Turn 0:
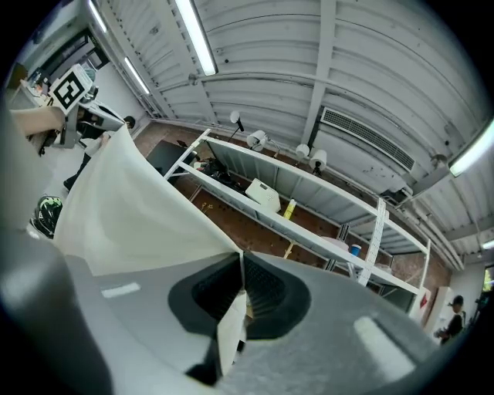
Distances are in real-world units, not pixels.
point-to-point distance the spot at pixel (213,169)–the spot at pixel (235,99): 1.42 m.
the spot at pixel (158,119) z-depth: 3.13 m.
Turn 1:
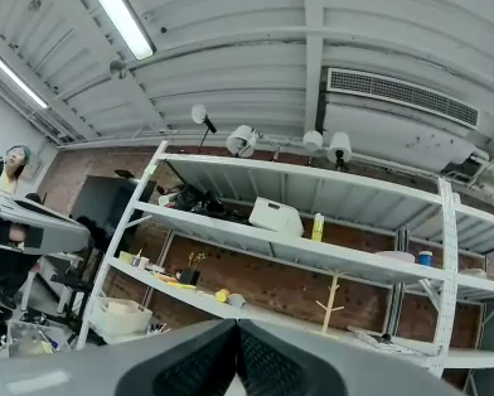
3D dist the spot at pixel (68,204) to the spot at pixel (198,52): 3.03 m.
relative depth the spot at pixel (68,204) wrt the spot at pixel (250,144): 1.22 m.
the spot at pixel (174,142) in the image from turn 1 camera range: 2.31 m.
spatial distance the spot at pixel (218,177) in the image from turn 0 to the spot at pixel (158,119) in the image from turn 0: 4.39 m.
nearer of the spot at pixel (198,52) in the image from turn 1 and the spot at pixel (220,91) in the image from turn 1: The spot at pixel (198,52) in the image from turn 1.
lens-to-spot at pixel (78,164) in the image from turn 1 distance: 2.94 m.
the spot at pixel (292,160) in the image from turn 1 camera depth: 1.92 m.
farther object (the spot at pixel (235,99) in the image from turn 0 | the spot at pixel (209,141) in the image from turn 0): The spot at pixel (235,99) in the image from turn 0.
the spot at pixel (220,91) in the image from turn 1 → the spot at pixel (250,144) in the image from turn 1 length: 1.05 m.
